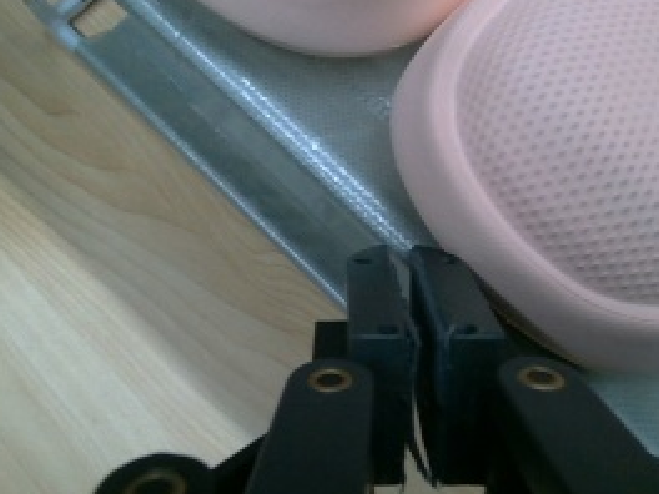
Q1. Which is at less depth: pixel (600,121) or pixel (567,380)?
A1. pixel (567,380)

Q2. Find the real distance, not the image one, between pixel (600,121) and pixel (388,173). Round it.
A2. 4 centimetres

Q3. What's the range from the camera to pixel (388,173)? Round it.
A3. 11 centimetres

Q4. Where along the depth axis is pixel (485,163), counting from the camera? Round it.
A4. 10 centimetres

